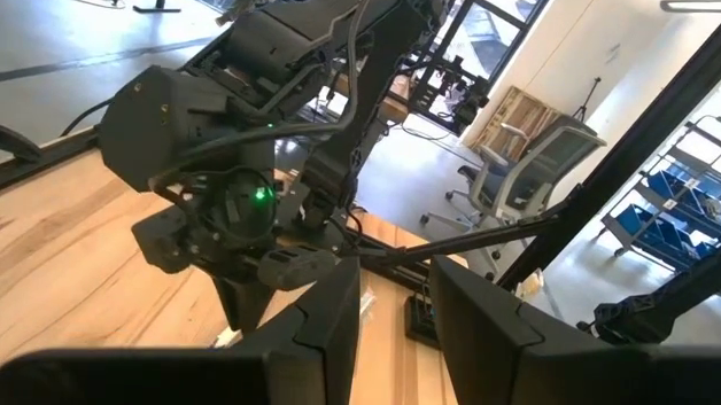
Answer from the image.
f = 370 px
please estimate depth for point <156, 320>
around 41.0 centimeters

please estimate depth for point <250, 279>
around 31.2 centimeters

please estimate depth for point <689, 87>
around 47.1 centimeters

